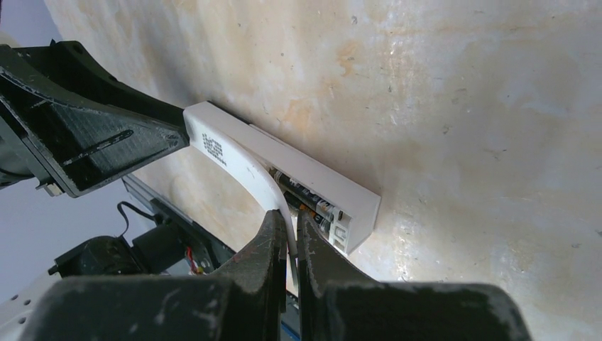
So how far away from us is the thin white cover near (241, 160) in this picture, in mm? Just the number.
178

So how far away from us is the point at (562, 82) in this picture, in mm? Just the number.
84

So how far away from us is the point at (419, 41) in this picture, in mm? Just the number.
106

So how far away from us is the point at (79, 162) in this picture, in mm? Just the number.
207

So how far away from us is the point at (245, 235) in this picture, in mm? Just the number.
303

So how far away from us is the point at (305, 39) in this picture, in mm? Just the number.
142

